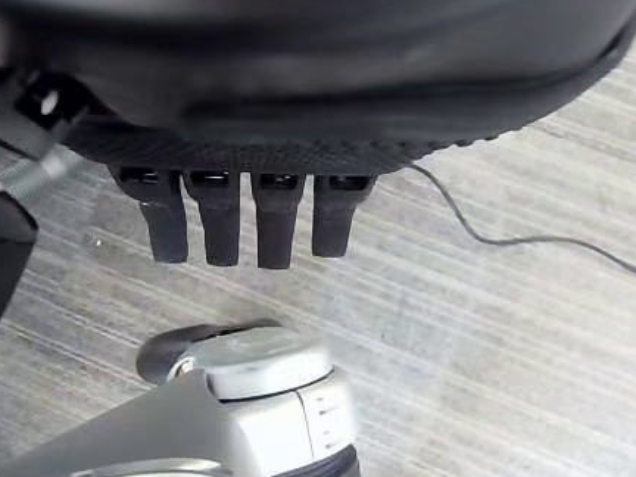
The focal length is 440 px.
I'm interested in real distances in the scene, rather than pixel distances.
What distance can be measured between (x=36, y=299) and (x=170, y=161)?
56.9 centimetres

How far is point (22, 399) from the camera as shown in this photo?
53.8 cm

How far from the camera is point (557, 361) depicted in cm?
57.2

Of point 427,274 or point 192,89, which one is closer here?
point 192,89

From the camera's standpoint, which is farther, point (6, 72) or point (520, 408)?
point (520, 408)

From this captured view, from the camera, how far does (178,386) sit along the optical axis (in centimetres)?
22.0

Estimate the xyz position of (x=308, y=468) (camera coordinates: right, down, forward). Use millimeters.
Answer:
(-6, 121, 240)

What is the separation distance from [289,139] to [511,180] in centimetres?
56.2

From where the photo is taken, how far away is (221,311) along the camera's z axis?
55.5 centimetres

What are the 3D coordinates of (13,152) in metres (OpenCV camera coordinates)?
(-0.050, -0.014, 0.068)

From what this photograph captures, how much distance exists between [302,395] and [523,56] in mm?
211

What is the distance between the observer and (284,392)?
0.792 ft

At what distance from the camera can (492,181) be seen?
0.581 meters

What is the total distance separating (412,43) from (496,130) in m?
0.026

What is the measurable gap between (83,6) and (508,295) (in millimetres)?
593

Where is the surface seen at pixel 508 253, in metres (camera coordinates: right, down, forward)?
(0.228, 0.018, 0.575)

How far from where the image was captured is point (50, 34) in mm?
48

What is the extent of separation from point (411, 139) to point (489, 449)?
58.6 centimetres

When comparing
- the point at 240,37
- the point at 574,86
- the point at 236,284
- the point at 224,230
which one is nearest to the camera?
the point at 240,37

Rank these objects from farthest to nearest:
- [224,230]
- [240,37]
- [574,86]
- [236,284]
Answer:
[236,284] → [224,230] → [574,86] → [240,37]

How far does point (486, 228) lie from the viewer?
577mm

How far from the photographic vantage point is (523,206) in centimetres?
58.1

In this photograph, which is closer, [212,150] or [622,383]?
[212,150]
